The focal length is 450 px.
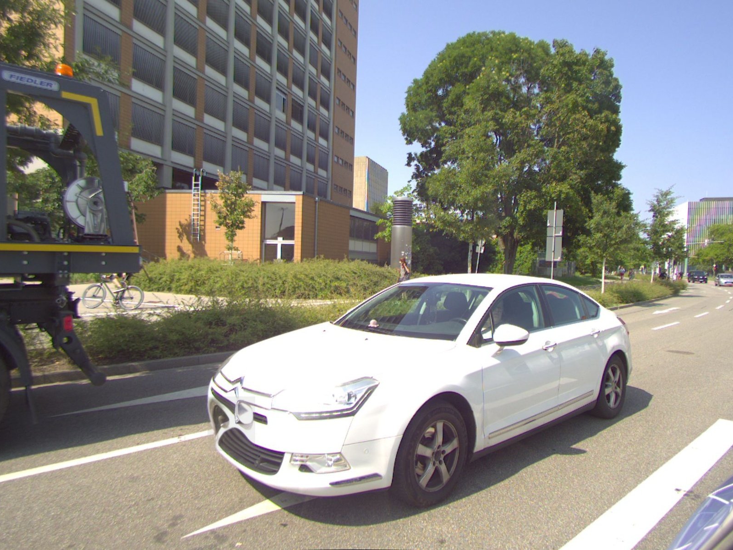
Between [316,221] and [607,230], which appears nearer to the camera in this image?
[607,230]

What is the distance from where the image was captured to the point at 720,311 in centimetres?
1814

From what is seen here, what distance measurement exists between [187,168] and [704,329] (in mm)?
31452

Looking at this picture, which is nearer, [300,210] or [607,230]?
[607,230]

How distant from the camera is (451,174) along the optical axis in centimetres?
1325

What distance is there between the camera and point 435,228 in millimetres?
13975

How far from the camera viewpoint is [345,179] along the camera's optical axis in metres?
61.7

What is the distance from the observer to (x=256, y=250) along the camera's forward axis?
25.7 meters

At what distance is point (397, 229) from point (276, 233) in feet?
33.3

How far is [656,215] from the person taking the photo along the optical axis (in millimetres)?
29720

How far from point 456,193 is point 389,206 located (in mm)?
11130

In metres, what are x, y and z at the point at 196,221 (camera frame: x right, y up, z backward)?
(-10.02, 3.02, -26.52)

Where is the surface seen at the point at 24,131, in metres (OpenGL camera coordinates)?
(-3.84, 1.54, -5.01)

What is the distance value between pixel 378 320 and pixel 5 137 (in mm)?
4907

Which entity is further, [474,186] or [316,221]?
[316,221]

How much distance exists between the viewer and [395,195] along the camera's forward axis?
24777 mm

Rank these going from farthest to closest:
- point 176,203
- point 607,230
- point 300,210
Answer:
point 176,203 > point 300,210 > point 607,230

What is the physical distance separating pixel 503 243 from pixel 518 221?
354 inches

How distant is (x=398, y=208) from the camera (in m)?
20.4

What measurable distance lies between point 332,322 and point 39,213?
414cm

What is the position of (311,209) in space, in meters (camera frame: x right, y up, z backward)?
(-3.18, 3.62, -26.05)

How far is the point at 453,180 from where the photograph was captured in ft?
43.4

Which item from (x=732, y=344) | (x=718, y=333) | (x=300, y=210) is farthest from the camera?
(x=300, y=210)
